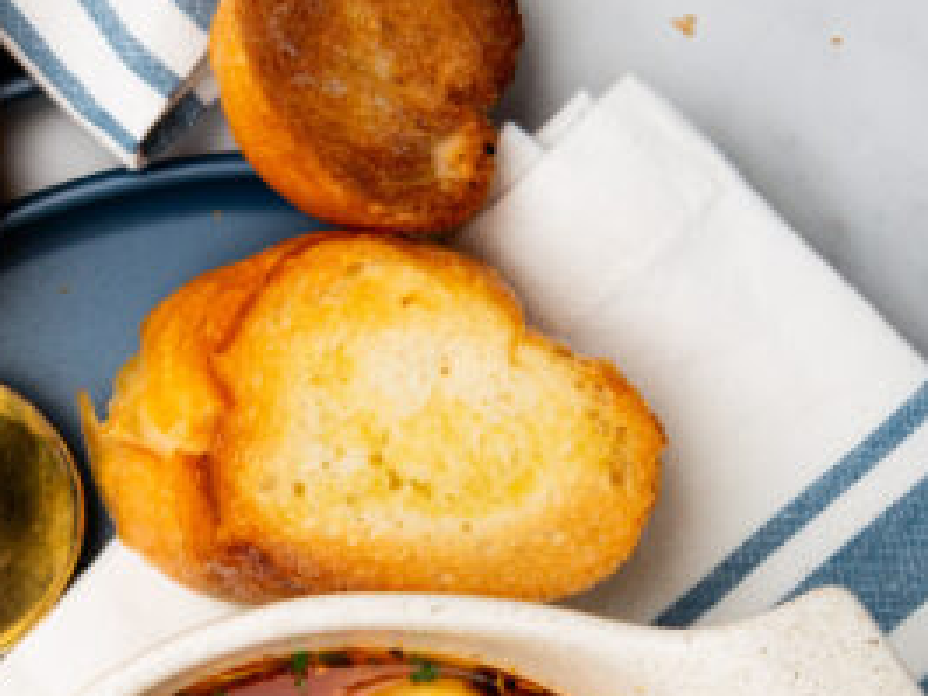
From one end to the other, the crusty bread near column 372, row 431 is roughly 8.6 cm.
The real width of the crusty bread near column 372, row 431 is roughly 5.2 cm.
